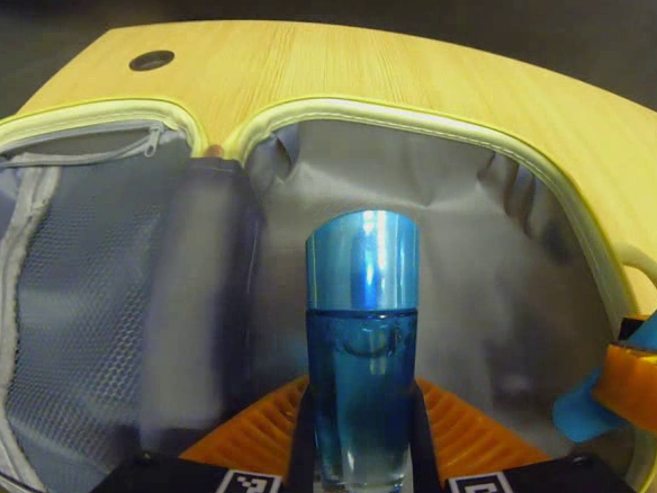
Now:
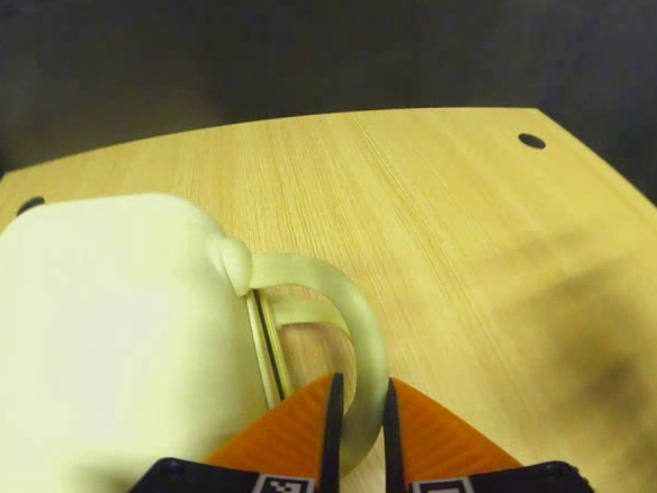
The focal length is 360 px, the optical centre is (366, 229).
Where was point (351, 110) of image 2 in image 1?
[530, 62]
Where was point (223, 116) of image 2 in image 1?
[413, 23]
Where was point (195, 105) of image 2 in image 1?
[391, 1]
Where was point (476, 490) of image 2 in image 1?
on the gripper
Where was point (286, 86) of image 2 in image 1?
[489, 16]
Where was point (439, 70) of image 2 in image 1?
[614, 55]
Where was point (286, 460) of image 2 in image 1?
on the gripper
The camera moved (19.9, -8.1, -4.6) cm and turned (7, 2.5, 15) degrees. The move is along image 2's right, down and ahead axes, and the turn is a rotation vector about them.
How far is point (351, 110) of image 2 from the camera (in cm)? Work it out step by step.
Same point in image 1: (530, 62)
Lens distortion: too large to triangulate
Depth ≈ 60.6 cm
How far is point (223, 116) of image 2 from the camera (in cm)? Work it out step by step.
Same point in image 1: (413, 23)
Lens distortion: too large to triangulate
Depth ≈ 53.1 cm
